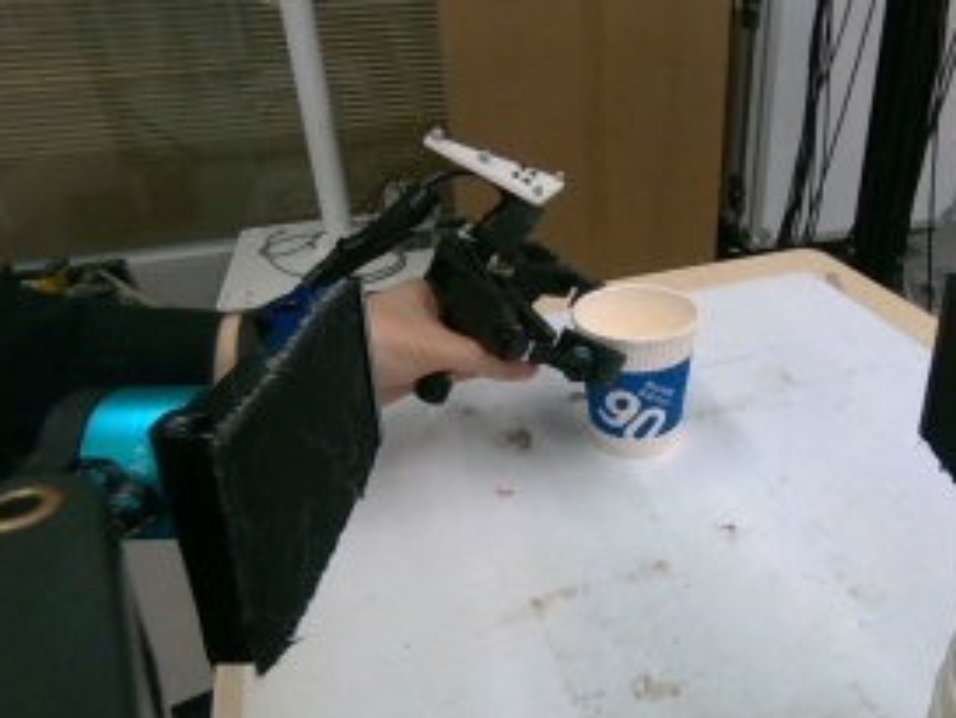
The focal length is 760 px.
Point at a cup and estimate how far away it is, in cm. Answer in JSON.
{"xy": [646, 408], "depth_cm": 47.4}
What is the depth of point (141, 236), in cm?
238.1
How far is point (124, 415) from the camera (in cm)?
7.9
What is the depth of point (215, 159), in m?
2.356
